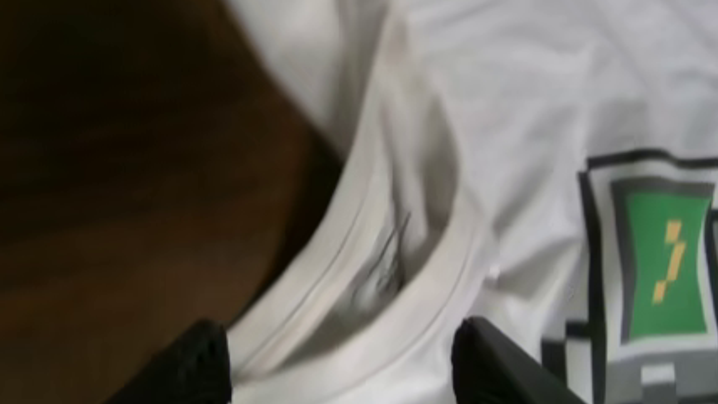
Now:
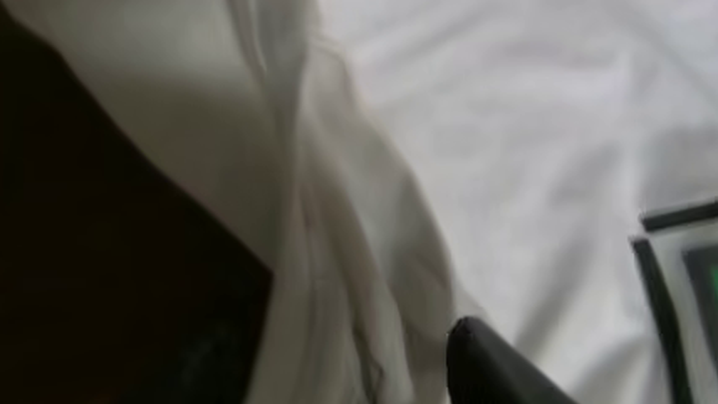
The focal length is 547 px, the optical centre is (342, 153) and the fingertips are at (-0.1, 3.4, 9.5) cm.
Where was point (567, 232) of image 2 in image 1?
[534, 159]
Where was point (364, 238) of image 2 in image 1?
[405, 138]
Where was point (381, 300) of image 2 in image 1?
[412, 176]
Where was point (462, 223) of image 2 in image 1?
[466, 141]
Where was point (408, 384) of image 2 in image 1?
[423, 228]
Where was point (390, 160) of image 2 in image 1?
[424, 90]
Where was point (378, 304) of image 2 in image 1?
[409, 178]
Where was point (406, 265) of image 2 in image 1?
[428, 160]
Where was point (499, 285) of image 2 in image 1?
[486, 186]
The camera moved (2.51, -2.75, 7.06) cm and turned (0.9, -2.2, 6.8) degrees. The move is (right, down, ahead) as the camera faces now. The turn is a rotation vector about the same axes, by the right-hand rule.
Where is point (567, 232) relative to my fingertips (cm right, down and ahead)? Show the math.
In image 1: (534, 159)
Lens distortion: small
With the camera's turn undone = (534, 159) rotated by (-0.9, 2.2, -6.8) degrees = (558, 143)
Shift in y = 143 - 232 = -89 px
Pixels from centre = 143 - 153 = -10 px
Depth = (focal length * move down - pixels from centre * move ahead) / shift = (547 * (-2.75) - (-10) * 7.06) / (-89) = (-1504.25 - (-70.6)) / (-89) = -1433.65 / (-89) = 16.1 cm
Right of the camera = (x - centre x) * depth / focal length = (567 - 342) * 16.1 / 547 = 6.6 cm
Down from the camera = (y - centre y) * depth / focal length = (232 - 153) * 16.1 / 547 = 2.3 cm
From the fingertips = (right, down, depth) - fingertips = (6.6, 2.3, 16.1) - (-0.1, 3.4, 9.5) = (6.7, -1.1, 6.6) cm
Between the fingers? no
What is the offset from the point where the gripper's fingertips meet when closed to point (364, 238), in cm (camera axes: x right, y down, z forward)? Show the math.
In image 1: (405, 138)
Lens distortion: small
With the camera's turn undone = (405, 138) rotated by (-0.9, 2.2, -6.8) degrees = (425, 138)
Shift in y = 138 - 238 = -100 px
Pixels from centre = 138 - 153 = -15 px
Depth = (focal length * move down - pixels from centre * move ahead) / shift = (547 * (-2.75) - (-15) * 7.06) / (-100) = (-1504.25 - (-105.9)) / (-100) = -1398.35 / (-100) = 14.0 cm
Right of the camera = (x - centre x) * depth / focal length = (364 - 342) * 14.0 / 547 = 0.6 cm
Down from the camera = (y - centre y) * depth / focal length = (238 - 153) * 14.0 / 547 = 2.2 cm
From the fingertips = (right, down, depth) - fingertips = (0.6, 2.2, 14.0) - (-0.1, 3.4, 9.5) = (0.7, -1.2, 4.5) cm
Between the fingers? no
